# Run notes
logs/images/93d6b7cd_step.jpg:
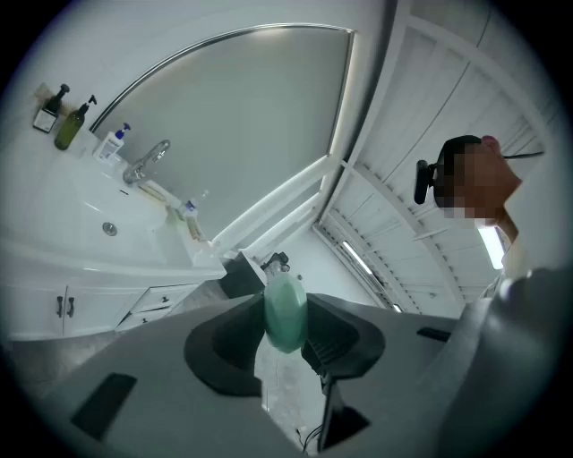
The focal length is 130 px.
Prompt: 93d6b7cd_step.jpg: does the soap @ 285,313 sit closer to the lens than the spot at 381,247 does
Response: Yes.

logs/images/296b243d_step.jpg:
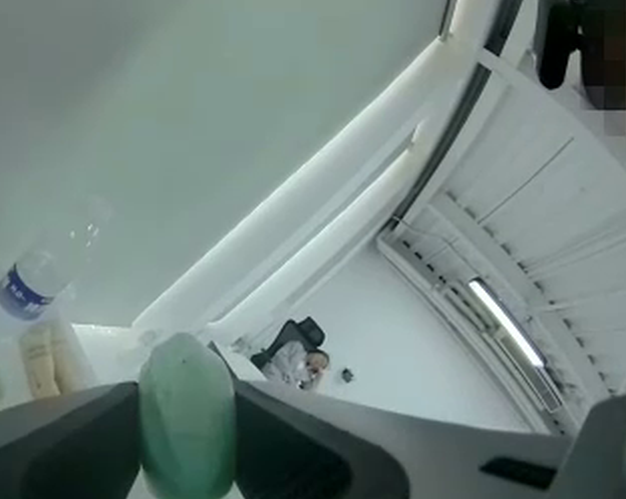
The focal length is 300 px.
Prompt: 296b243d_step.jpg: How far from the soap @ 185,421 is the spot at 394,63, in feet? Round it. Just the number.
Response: 5

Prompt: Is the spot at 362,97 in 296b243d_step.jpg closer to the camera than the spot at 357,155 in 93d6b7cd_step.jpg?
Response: Yes.

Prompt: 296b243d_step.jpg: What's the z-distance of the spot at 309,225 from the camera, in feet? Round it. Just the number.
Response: 4

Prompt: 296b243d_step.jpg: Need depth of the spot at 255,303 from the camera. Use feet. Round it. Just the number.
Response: 7

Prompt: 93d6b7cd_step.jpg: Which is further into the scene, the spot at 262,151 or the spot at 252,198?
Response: spot at 252,198

